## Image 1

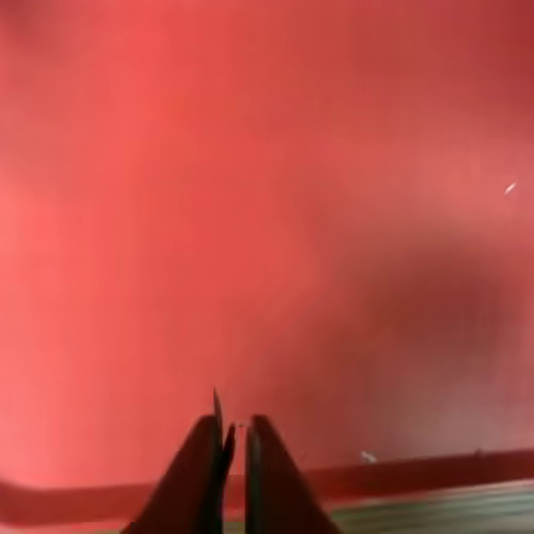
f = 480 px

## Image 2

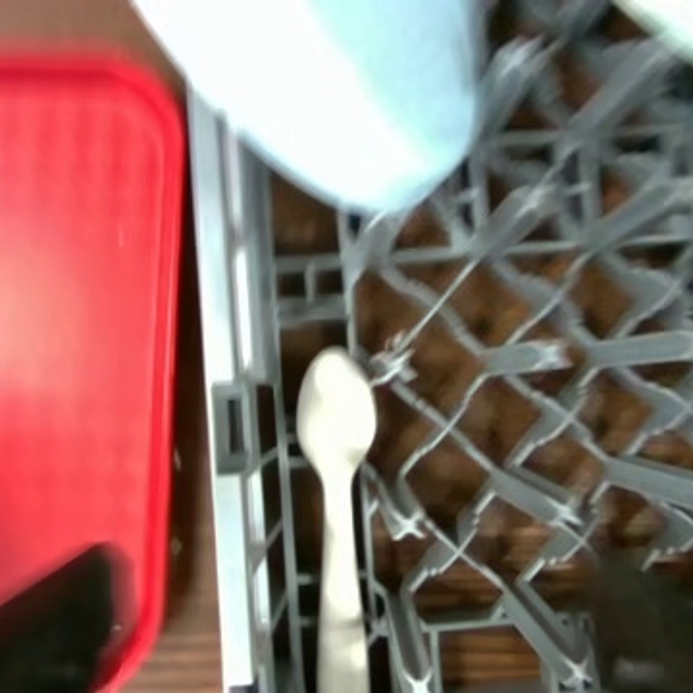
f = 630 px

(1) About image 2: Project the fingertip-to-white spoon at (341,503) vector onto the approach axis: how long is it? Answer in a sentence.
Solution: Moving straight along its axis, the tool tip reaches the level of the white spoon at (341,503) after 145 millimeters.
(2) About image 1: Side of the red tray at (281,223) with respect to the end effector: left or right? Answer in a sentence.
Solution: The lateral correction needed for the red tray at (281,223) is to the right.
